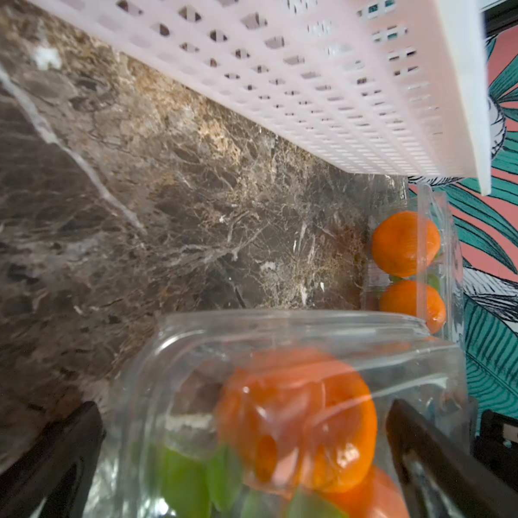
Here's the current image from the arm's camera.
Q1. As seen from the camera, a string stretched from the gripper to the orange at [396, 301] would run in which direction, right or left?
A1. right

Q2. Would tapping the orange at [396, 301] from the right move it closer to the middle of the image?
A2. yes

